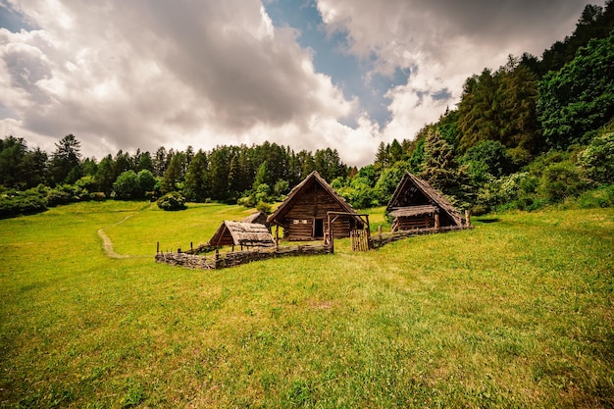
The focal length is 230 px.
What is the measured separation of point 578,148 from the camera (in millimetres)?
30094

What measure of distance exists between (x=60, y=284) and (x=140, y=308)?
38.0 ft

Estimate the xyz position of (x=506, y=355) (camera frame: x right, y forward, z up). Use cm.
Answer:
(425, 481, -321)

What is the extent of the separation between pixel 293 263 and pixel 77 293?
12.0 m

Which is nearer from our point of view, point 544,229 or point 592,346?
point 592,346

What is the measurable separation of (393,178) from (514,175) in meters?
21.3

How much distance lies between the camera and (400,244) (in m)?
17.7

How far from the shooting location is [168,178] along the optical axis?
67688 millimetres

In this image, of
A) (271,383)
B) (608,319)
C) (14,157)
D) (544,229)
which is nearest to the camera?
(271,383)

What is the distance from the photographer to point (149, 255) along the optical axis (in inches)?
1061

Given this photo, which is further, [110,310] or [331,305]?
[110,310]

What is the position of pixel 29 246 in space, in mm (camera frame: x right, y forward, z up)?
(-37525, 30641, -5712)

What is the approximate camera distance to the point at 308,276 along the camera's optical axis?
11117 millimetres

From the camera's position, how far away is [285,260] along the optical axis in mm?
14984

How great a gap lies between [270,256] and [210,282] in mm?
4899

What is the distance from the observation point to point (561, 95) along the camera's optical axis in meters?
34.6

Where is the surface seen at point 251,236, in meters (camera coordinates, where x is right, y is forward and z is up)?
(-5.13, 20.95, -3.00)

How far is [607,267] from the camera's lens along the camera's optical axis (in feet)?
28.9

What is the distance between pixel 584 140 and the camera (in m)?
30.9

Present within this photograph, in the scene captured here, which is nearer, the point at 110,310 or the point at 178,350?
the point at 178,350

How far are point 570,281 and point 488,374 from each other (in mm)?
7236

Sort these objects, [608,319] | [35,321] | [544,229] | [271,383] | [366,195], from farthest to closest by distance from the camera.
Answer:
1. [366,195]
2. [544,229]
3. [35,321]
4. [608,319]
5. [271,383]

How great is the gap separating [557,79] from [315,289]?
51.3 meters
